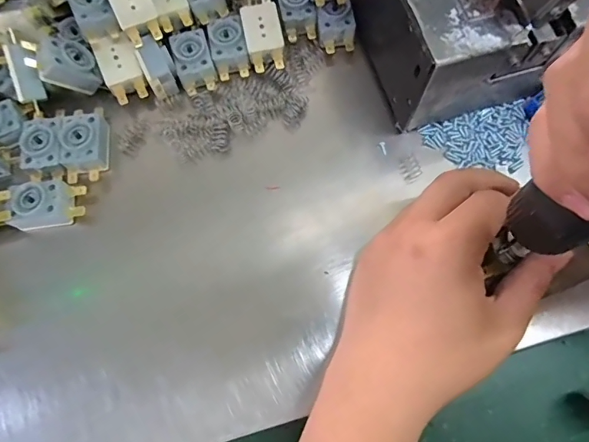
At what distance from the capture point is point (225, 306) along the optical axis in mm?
428

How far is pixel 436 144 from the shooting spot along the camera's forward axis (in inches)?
11.85

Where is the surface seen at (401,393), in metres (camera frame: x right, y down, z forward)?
(0.051, 0.082, 0.203)

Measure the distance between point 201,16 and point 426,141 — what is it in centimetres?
19.1

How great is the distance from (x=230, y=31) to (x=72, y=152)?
0.459 feet

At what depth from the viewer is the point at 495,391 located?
0.897ft

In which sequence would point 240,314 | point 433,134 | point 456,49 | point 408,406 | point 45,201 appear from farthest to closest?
point 240,314, point 433,134, point 45,201, point 456,49, point 408,406

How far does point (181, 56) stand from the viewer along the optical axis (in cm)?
30.6

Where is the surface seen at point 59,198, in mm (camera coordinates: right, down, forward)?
(-154, -15, 278)

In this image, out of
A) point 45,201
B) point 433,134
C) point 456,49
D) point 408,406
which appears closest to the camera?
point 408,406

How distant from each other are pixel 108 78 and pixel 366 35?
0.624 feet

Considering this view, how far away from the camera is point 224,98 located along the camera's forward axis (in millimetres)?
310

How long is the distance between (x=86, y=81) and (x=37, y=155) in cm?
6.2

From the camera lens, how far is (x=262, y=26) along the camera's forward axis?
12.09 inches

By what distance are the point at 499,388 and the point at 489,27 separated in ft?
0.719

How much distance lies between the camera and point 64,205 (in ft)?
0.915

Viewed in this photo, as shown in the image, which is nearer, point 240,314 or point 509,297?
point 509,297

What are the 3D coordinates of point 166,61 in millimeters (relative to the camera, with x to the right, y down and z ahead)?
(-90, -112, 299)

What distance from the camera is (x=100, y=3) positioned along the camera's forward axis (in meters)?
0.298

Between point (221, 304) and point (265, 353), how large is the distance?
0.071m

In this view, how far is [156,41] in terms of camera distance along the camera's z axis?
30.2 cm

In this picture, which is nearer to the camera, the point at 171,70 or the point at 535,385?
the point at 535,385

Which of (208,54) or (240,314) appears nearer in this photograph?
(208,54)
